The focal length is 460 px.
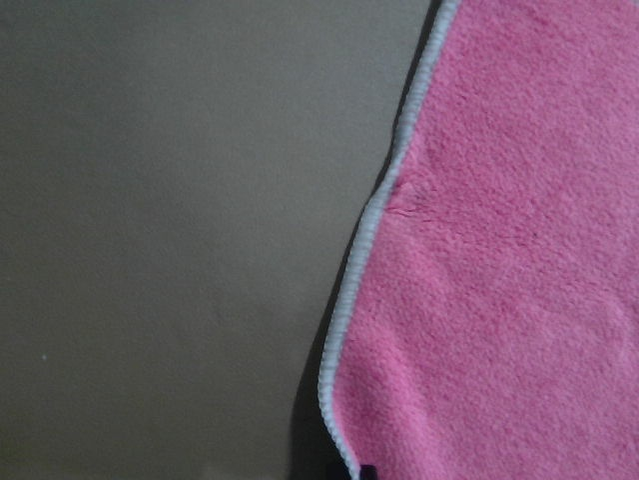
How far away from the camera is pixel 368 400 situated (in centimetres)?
15.7

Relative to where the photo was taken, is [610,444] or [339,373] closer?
[339,373]

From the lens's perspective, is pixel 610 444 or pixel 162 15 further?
pixel 610 444

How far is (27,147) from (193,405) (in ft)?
0.311

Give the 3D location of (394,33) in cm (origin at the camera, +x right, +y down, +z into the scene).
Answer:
(2.7, -7.6, 16.8)

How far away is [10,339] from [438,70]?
166 mm

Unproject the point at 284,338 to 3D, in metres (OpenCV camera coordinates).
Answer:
(-0.012, 0.032, 0.156)

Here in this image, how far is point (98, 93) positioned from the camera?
0.146m

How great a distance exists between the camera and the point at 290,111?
0.521ft

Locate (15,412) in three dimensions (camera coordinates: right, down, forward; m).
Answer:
(-0.091, 0.051, 0.138)

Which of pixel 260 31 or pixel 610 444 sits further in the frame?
pixel 610 444

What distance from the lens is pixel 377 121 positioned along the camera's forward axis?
0.166 meters

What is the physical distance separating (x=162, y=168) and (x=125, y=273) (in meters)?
0.035

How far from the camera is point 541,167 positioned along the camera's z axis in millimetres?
177

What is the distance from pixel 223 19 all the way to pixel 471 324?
136mm

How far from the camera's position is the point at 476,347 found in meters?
0.168

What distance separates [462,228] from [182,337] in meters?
0.104

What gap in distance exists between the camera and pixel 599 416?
0.584ft

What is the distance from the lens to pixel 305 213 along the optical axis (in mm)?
159

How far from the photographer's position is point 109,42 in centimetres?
14.7

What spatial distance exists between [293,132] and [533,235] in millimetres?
97
